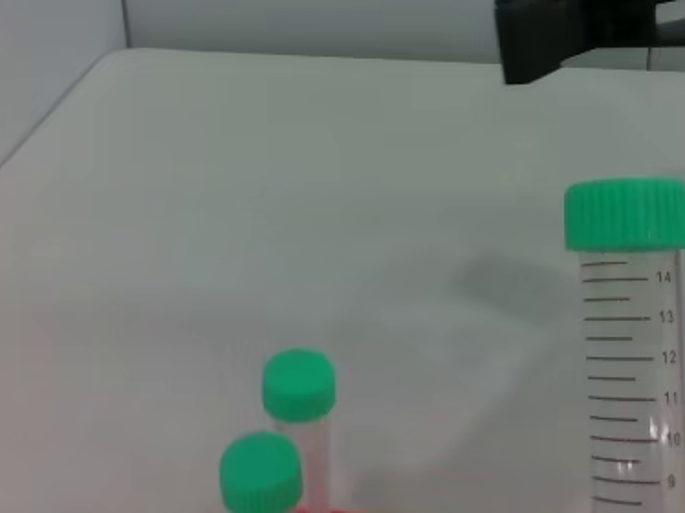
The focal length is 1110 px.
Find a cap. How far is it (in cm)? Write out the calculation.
Pixel: (299, 392)
Edge pixels: (298, 349), (298, 422)
Apparent size = 422 − 349 = 73 px
Physical size ≈ 2.1 cm
Distance = focal length × physical size / apparent size = 1110 × 2.1 / 73 = 31.9 cm
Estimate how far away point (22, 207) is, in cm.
62.1
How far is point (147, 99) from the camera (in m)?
0.746
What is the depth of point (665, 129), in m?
0.716
